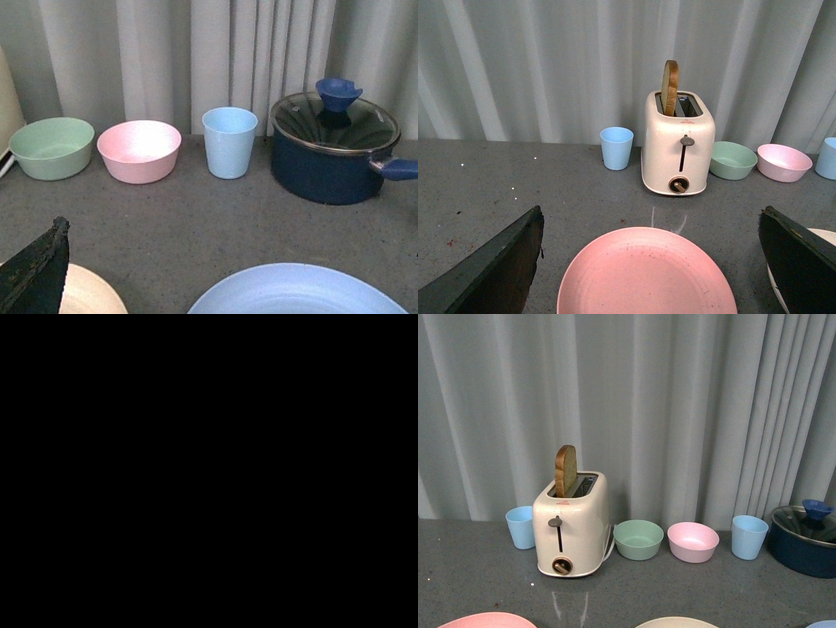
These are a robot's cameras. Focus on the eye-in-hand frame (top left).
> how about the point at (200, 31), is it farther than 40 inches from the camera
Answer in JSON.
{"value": false}
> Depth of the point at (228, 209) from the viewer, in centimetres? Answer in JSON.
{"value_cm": 53.6}
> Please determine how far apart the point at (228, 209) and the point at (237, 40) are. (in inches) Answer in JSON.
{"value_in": 9.6}
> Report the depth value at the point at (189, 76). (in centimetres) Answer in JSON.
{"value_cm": 66.9}
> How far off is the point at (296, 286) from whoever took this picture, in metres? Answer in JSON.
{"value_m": 0.421}
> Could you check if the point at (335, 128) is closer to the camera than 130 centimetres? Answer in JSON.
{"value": true}
